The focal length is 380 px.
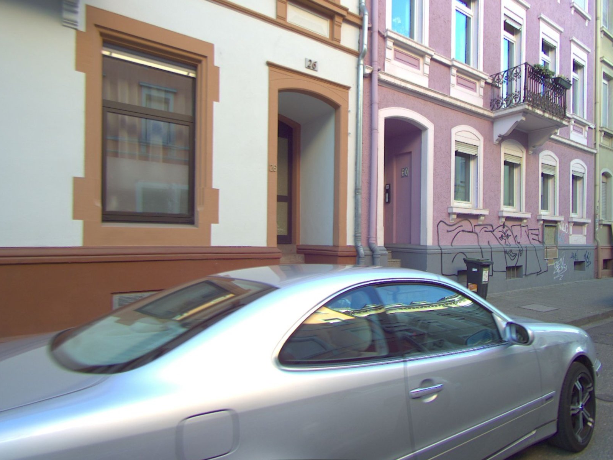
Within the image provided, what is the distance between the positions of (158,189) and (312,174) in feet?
9.92

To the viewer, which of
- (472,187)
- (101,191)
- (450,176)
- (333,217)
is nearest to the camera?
(101,191)

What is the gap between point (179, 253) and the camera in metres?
5.12

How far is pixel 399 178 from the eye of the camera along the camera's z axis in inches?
346

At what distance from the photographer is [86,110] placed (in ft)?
15.2

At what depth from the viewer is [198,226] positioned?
540 cm

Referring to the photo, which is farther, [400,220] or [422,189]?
[400,220]

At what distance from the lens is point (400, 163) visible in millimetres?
8781

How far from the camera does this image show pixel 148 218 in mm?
5196

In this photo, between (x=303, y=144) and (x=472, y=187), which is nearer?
(x=303, y=144)

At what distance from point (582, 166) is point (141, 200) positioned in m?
14.0

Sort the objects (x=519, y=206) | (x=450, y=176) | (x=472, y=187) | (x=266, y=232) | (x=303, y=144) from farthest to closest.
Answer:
(x=519, y=206), (x=472, y=187), (x=450, y=176), (x=303, y=144), (x=266, y=232)

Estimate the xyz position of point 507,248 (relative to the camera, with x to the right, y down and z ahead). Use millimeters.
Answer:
(5369, 484, 9930)

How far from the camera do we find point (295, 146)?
786 cm

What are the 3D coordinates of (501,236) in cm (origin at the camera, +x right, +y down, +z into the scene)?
(517, 16, 983)

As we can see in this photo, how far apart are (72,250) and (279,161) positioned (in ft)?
14.1

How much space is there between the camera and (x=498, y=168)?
31.7ft

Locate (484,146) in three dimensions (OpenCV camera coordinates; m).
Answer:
(4.51, -2.03, 9.40)

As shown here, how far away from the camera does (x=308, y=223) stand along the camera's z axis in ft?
24.8

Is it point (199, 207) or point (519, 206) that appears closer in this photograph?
point (199, 207)

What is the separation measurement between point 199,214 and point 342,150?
2842mm

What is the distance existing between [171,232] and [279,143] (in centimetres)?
345

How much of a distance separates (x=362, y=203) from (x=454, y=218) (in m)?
2.85
